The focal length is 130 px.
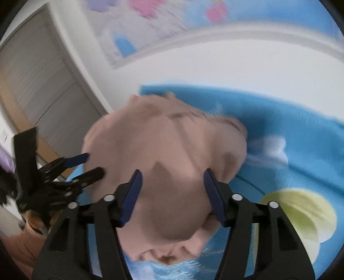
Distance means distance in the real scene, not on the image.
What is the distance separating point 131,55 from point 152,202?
389 mm

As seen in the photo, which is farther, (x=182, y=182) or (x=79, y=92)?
(x=79, y=92)

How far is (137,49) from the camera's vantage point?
0.293m

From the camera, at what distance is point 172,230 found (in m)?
0.098

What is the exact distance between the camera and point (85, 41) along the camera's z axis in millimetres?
474

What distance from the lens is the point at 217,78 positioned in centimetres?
20.9

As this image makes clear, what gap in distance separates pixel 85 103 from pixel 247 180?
1324 mm

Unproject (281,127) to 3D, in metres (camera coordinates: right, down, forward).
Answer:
(0.161, -0.017, 0.146)

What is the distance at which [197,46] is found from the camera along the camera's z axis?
183 millimetres

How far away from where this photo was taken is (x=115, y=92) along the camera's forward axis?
729 millimetres

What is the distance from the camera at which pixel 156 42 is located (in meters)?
0.234

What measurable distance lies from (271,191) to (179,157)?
0.115 meters

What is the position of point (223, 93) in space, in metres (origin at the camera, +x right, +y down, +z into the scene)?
(0.088, -0.077, 0.206)

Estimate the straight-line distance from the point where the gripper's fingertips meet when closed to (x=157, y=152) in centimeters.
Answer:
3.6

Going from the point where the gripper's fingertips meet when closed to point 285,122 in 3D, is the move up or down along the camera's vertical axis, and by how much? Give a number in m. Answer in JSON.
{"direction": "up", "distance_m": 0.060}

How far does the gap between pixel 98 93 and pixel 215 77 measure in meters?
1.197

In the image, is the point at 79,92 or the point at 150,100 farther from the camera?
the point at 79,92

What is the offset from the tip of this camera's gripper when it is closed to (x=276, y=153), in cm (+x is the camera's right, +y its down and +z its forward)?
(14.9, -1.6, 1.8)

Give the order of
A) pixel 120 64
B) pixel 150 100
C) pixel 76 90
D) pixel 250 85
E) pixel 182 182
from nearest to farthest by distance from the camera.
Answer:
pixel 182 182, pixel 250 85, pixel 150 100, pixel 120 64, pixel 76 90

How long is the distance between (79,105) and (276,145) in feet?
4.440

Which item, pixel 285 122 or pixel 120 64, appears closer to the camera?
pixel 285 122

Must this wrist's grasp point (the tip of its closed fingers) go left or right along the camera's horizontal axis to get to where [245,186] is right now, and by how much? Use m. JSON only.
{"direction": "right", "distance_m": 0.083}

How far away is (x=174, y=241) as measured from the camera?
9.3cm

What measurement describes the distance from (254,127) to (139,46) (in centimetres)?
32.5

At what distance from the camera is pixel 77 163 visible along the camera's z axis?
21.1 centimetres

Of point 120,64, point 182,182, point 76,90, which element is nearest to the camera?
point 182,182

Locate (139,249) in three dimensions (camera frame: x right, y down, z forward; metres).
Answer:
(-0.033, 0.108, 0.095)
